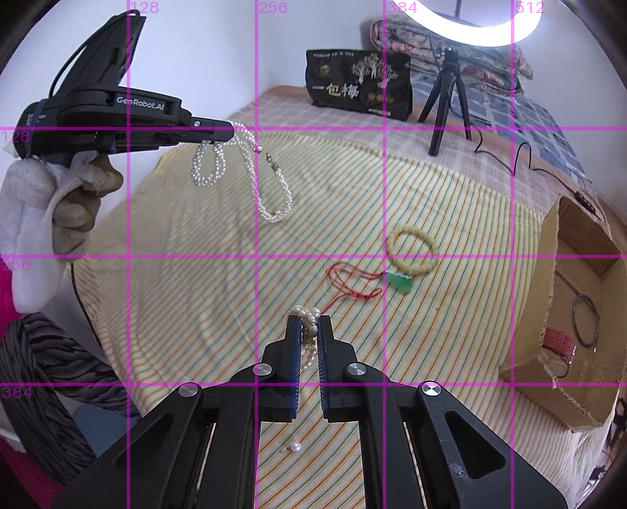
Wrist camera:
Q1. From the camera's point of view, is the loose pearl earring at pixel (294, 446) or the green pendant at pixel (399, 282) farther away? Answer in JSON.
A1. {"value": "green pendant"}

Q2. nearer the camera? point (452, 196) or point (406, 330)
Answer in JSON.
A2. {"value": "point (406, 330)"}

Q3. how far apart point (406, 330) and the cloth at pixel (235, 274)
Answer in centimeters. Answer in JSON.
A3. {"value_cm": 18.3}

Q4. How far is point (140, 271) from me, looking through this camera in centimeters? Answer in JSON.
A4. {"value_cm": 27.8}

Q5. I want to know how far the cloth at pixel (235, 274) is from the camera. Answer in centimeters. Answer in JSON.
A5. {"value_cm": 25.4}

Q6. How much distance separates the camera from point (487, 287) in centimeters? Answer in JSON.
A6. {"value_cm": 19.9}

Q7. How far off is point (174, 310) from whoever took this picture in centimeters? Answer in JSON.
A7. {"value_cm": 23.9}

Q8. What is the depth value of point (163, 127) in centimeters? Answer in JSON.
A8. {"value_cm": 12.8}

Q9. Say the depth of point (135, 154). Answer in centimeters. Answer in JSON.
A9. {"value_cm": 37.7}

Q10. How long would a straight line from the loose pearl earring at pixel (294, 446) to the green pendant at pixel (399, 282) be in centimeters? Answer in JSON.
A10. {"value_cm": 17.8}

